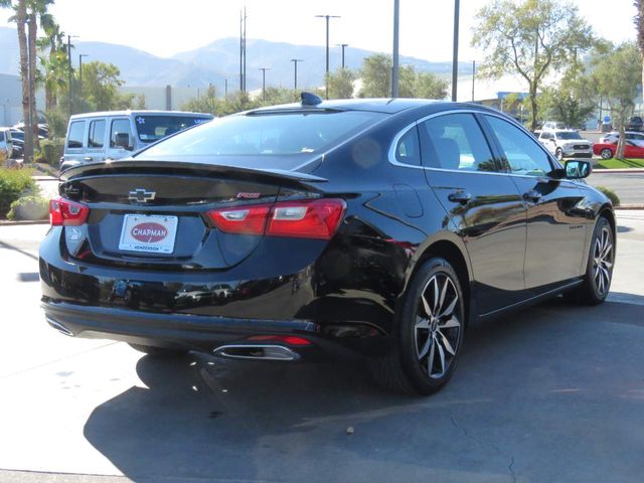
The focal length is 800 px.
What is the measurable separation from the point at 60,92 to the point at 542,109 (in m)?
37.8

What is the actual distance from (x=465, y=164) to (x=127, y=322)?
2.32 metres

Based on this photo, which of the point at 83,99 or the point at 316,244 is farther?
the point at 83,99

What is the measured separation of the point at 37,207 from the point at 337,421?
1177 centimetres

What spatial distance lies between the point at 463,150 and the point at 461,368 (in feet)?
4.47

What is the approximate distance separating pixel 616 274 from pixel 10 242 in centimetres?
775

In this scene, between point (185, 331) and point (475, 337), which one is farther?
point (475, 337)

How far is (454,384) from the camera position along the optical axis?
15.3 feet

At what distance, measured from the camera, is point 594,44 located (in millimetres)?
43000

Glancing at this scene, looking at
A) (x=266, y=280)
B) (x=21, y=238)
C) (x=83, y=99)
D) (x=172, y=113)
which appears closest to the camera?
(x=266, y=280)

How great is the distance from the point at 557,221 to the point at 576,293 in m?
1.02

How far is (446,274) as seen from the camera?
446 cm

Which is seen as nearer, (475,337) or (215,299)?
(215,299)

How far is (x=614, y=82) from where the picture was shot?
2338 inches

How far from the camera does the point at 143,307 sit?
149 inches

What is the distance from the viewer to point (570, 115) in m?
55.0

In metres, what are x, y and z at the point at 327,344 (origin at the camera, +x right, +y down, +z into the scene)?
(0.03, 0.49, 3.77)

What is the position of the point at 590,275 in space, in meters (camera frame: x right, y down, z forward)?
(2.16, 0.27, 6.45)

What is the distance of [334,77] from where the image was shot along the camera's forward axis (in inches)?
2874

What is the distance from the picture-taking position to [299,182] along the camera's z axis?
12.2ft

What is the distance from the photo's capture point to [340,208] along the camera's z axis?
3.78 m

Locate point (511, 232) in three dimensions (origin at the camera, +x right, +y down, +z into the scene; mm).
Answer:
(1223, -55, 5156)

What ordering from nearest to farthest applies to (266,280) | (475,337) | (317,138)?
(266,280)
(317,138)
(475,337)
